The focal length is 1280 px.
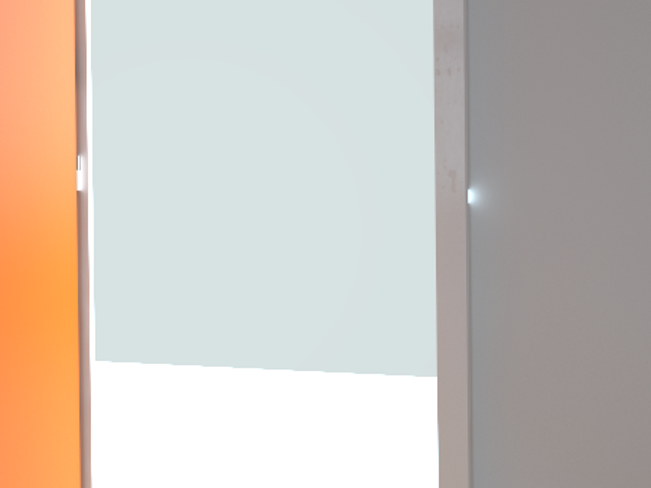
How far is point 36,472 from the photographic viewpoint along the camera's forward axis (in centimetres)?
292

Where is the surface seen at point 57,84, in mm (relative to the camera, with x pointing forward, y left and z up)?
(2986, 636, 380)

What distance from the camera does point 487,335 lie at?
2.86 metres

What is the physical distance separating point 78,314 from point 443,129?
99 cm

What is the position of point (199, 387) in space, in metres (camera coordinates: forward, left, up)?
(15.33, 1.50, -1.72)

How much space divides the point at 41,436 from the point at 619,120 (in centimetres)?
146

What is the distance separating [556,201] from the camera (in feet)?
9.22

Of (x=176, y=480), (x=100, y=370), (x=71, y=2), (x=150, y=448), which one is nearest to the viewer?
(x=71, y=2)

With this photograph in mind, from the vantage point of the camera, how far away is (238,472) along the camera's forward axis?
10.6 meters

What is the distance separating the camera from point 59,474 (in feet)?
9.88

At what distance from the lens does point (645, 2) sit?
2745 millimetres

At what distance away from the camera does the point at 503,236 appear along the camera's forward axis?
9.34ft

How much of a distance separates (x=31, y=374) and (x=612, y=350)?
4.17 ft

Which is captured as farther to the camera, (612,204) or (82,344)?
(82,344)

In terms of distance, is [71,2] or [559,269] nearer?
[559,269]

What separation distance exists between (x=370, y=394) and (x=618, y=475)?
12.2m

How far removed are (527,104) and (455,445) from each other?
0.75 m

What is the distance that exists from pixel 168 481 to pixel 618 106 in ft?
26.3

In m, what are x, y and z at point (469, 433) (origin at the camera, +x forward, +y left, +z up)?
(2.87, -0.31, -0.41)

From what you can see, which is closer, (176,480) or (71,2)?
(71,2)

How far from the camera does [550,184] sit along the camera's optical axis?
2813 millimetres

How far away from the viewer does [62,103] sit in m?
3.01

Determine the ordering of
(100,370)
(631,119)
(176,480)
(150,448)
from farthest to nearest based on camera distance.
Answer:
1. (100,370)
2. (150,448)
3. (176,480)
4. (631,119)
